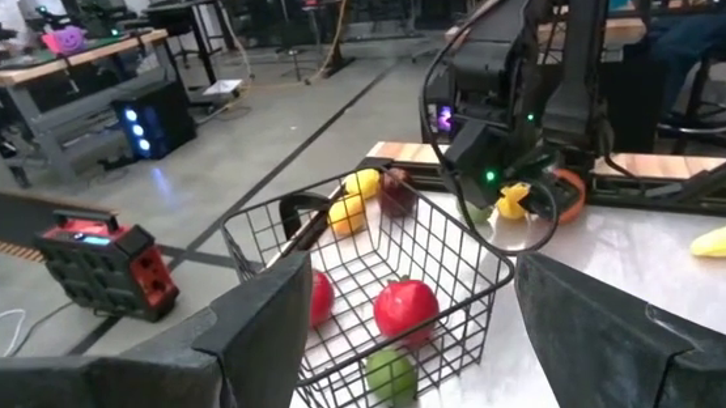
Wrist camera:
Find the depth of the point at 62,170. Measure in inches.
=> Looking through the camera, the point at 62,170 is about 120.3 in away.
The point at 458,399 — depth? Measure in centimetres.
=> The distance between the lens and the point at 458,399 is 40.6 cm.
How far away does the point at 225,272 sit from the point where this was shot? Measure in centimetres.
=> From the lens, the point at 225,272 is about 204.2 cm away.
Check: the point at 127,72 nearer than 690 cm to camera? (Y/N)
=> Y
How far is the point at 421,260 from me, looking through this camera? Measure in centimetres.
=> Seen from the camera, the point at 421,260 lies at a depth of 58.6 cm.
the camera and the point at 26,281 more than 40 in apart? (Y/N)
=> Y
